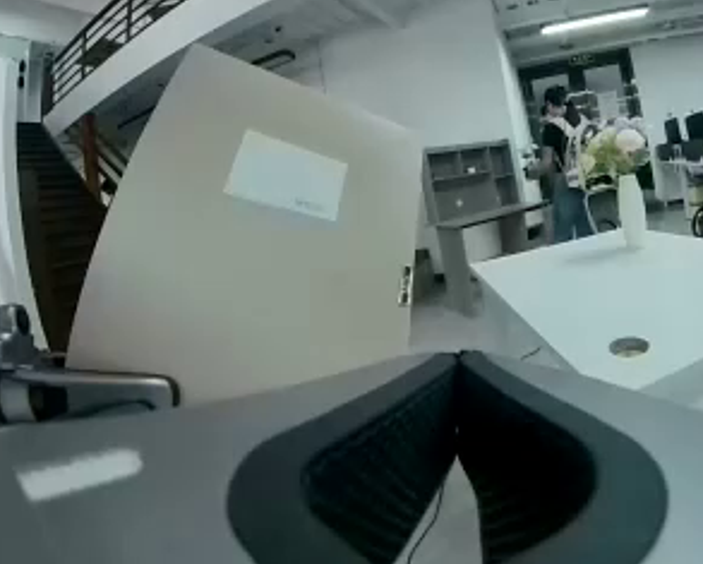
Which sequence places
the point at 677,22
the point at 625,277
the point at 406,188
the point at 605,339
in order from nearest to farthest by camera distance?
1. the point at 406,188
2. the point at 605,339
3. the point at 625,277
4. the point at 677,22

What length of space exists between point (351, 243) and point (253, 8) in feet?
9.909

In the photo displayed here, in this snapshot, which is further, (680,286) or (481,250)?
(481,250)

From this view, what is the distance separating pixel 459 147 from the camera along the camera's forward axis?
2681mm

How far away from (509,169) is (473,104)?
74.0 centimetres

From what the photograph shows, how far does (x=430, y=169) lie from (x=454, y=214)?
0.434m

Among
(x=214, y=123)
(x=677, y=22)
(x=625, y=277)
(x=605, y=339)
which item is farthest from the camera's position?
(x=677, y=22)

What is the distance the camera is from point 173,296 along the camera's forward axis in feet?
0.888

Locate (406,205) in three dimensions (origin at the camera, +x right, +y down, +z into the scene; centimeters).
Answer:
(5.1, -7.2, 34.1)

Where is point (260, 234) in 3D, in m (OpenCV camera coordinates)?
(-0.072, -0.036, 0.293)

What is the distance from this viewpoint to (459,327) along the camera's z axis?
101.42 inches

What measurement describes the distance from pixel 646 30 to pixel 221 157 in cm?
547.5

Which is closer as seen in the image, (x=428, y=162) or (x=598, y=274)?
(x=598, y=274)

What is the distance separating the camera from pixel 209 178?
0.932ft

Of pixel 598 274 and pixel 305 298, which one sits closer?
pixel 305 298

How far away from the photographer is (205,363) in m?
0.275

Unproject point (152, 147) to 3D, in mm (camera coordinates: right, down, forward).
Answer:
(-163, -96, 275)

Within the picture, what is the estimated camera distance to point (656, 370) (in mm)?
364

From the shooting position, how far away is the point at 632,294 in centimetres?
57.6

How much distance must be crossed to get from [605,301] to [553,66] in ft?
15.484

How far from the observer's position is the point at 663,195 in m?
3.598

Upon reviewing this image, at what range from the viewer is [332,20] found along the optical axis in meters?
3.143

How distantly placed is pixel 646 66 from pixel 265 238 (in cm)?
551.6
